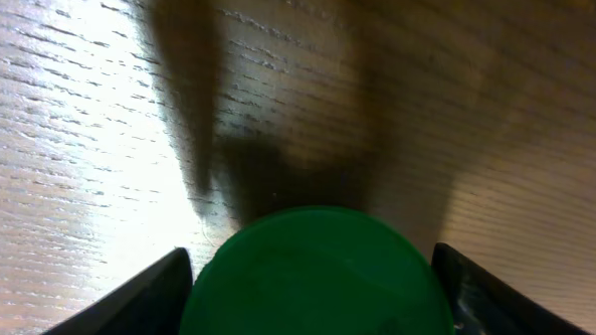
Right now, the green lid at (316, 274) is 0.6 inches from the gripper tips.
